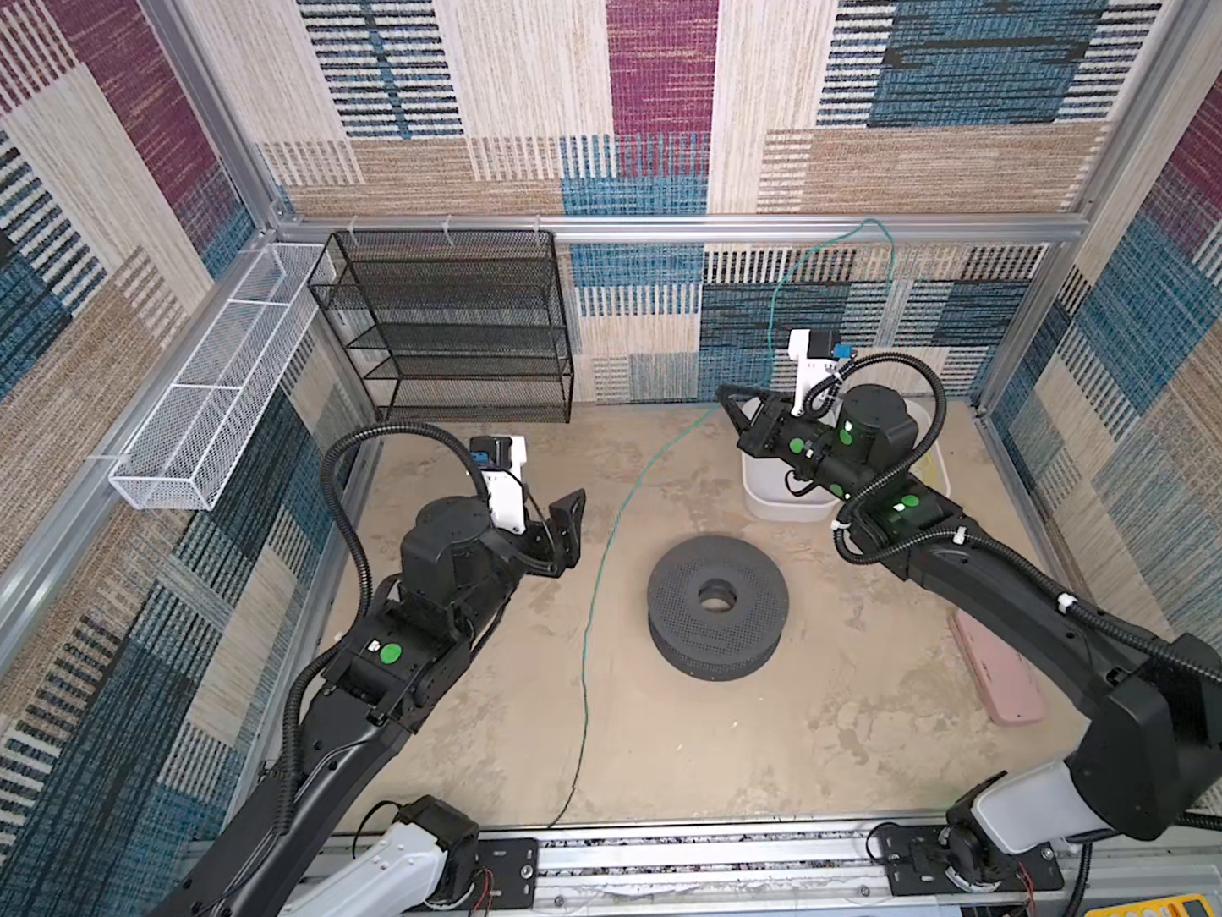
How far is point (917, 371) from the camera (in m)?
0.64
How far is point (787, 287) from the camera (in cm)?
109.6
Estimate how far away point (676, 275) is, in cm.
107.5
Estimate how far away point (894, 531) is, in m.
0.58
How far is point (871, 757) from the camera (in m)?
0.83
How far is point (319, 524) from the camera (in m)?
1.08
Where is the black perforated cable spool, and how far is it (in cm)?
(738, 642), 86.1 cm
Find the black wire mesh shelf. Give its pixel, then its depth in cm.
(435, 326), 112.7 cm
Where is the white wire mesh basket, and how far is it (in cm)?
(170, 463), 70.2 cm
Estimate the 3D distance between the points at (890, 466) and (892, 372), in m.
0.73
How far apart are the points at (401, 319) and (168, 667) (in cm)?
63.0
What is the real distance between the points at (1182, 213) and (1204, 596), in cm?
48.0
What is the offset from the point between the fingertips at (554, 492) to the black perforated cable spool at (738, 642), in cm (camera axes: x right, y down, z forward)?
22.2, 20.7, 16.2
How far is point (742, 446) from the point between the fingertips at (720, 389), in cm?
9.8
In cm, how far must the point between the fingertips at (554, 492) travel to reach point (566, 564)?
10.2
